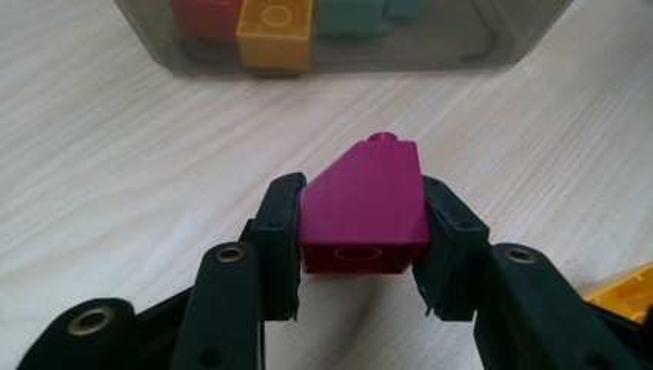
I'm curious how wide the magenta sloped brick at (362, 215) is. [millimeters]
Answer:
34mm.
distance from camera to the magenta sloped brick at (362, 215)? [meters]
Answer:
0.088m.
